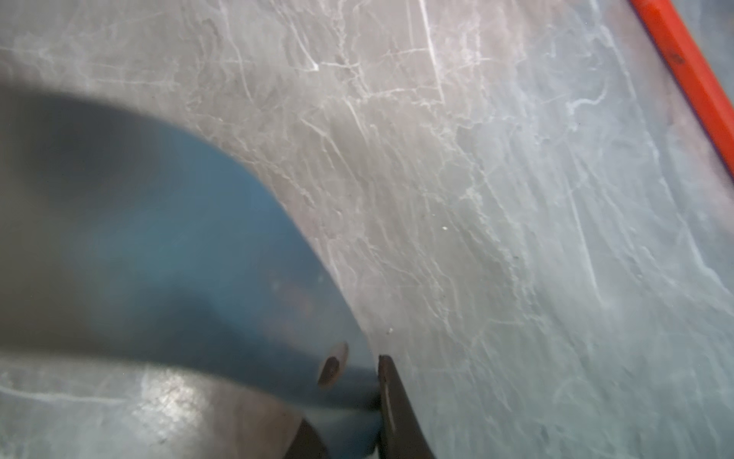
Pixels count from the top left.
Question: the depth at the point at (529, 60)?
A. 7.4 centimetres B. 15.7 centimetres C. 33.1 centimetres D. 3.5 centimetres
Answer: B

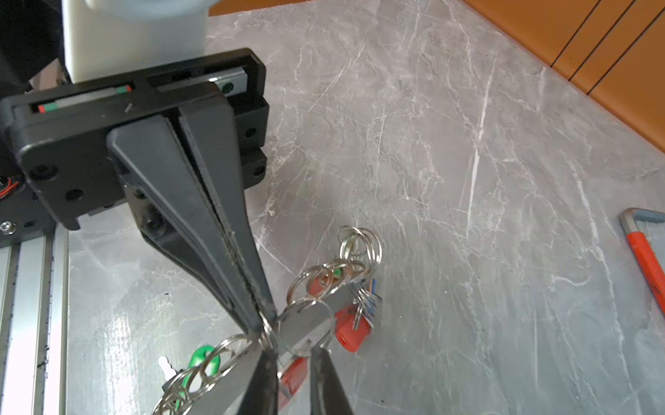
Question: the depth at the point at (498, 309)?
A. 8.5 centimetres B. 4.3 centimetres C. 16.6 centimetres D. 32.5 centimetres
Answer: D

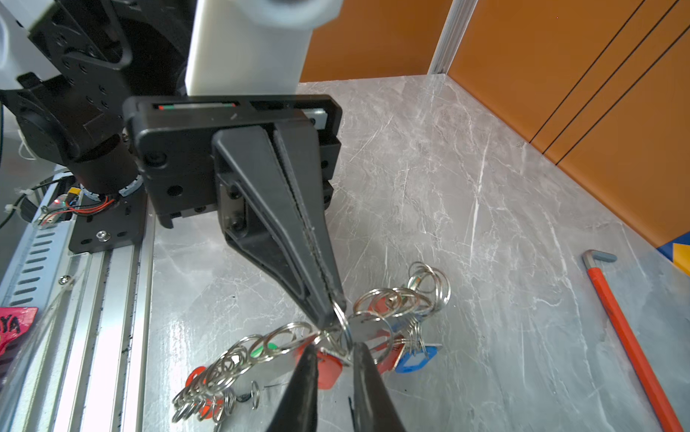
Question: the depth at the point at (302, 386)?
A. 70.9 centimetres B. 7.2 centimetres C. 33.0 centimetres D. 15.4 centimetres
Answer: B

